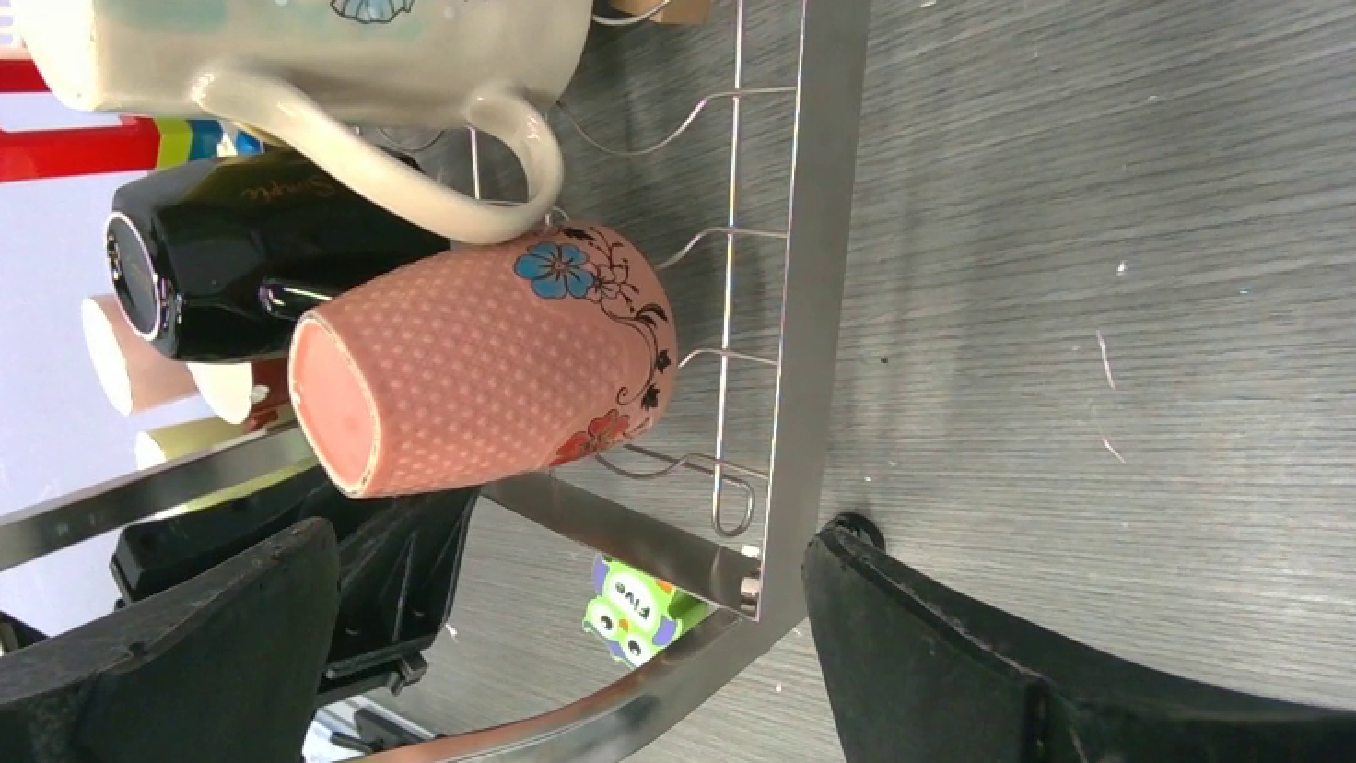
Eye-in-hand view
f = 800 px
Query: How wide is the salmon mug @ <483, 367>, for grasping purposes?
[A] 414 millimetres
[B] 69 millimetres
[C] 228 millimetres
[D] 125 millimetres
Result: [B]
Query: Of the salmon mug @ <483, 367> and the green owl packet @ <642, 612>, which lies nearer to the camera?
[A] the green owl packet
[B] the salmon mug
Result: [B]
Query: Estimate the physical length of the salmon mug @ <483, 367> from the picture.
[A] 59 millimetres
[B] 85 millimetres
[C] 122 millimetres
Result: [C]
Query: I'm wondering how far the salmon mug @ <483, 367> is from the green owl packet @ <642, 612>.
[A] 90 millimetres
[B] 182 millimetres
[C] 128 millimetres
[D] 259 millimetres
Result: [B]
